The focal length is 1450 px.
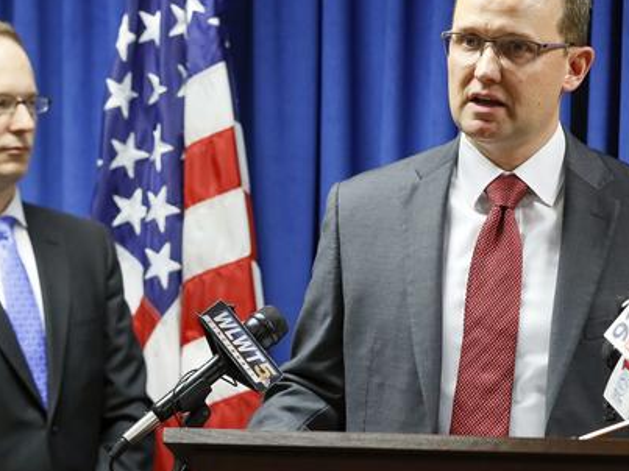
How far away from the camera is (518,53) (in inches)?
108

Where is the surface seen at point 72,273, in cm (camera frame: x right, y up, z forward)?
(-61, -10, 365)

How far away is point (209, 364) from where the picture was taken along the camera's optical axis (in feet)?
7.13

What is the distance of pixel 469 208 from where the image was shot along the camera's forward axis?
9.26 ft

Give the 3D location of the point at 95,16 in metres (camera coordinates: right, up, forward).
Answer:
(-0.72, 0.72, 4.78)

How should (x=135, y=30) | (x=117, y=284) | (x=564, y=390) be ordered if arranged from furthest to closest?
(x=135, y=30), (x=117, y=284), (x=564, y=390)

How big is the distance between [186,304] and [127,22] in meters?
0.89

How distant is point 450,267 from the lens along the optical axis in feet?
9.07

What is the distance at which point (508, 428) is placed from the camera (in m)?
2.62

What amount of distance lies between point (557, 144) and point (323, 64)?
6.05 feet

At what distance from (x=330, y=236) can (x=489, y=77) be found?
18.0 inches

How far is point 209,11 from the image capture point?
4.34 metres

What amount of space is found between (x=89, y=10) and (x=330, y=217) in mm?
2163

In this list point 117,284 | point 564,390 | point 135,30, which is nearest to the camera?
point 564,390

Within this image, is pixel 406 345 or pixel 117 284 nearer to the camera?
pixel 406 345

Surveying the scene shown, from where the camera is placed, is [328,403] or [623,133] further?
[623,133]

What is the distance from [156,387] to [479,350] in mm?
1910

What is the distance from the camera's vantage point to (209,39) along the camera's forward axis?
433 cm

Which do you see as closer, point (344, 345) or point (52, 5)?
point (344, 345)

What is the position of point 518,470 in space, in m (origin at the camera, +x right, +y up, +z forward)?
(0.27, -0.31, 1.89)

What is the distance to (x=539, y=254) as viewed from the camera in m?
2.74

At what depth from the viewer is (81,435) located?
351 centimetres

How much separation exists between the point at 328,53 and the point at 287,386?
6.72 feet
